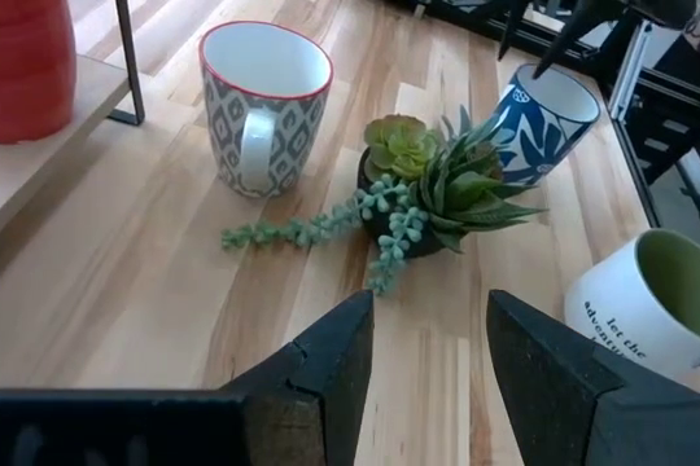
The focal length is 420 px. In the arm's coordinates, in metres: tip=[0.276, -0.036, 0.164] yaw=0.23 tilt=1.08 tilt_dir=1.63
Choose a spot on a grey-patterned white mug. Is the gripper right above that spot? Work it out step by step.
Grey-patterned white mug: at (267, 69)
Where the gripper would land: (326, 462)
Gap right in the picture ≈ -0.085 m
Gap up in the picture ≈ 0.237 m
Picture right, in the arm's axes = (cos(yaw), sin(yaw)) = (cos(0.23), sin(0.23)) = (0.974, 0.228)
Picture up, in the arm's axes = (-sin(yaw), cos(yaw)) = (-0.228, 0.974)
Move = gap right × picture right + gap up × picture up = -0.085 × (0.974, 0.228) + 0.237 × (-0.228, 0.974) = (-0.137, 0.211) m
Goal = tip + move = (0.276, -0.036) + (-0.137, 0.211) = (0.139, 0.175) m
Length of the move = √((-0.137)² + 0.211²) = 0.252 m
Lined up (within 0.02 m)? 0.252 ≥ 0.02, so no
